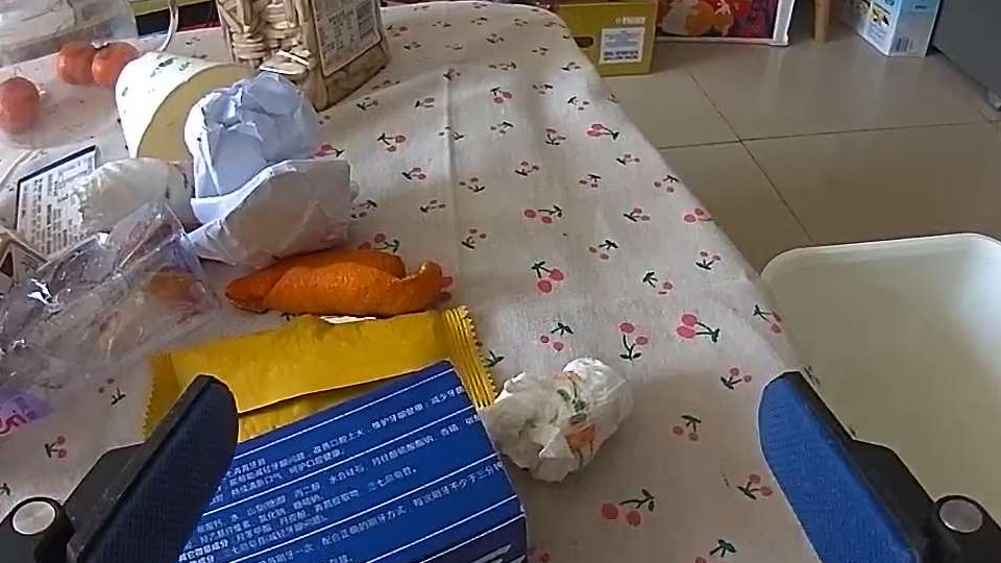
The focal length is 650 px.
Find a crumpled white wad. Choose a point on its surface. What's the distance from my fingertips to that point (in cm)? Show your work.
Where the fingertips would meet: pixel (507, 382), depth ≈ 12.9 cm
Crumpled white wad: pixel (560, 416), depth ≈ 19.2 cm
Forward = object depth - fingertip depth = 19.2 - 12.9 = 6.3 cm
Right of the fingertips ≈ 1.7 cm
Down from the fingertips ≈ 2.9 cm
Distance = sqrt(forward^2 + right^2 + down^2) = sqrt(6.3^2 + 1.7^2 + 2.9^2) = 7.1 cm
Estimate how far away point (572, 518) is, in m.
0.190
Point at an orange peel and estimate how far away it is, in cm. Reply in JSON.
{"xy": [336, 286], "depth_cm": 25.0}
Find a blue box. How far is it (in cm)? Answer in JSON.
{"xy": [336, 525], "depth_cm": 14.8}
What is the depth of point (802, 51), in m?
1.162
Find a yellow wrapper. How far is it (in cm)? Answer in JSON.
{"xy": [315, 359], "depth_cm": 22.6}
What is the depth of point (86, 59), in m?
0.417
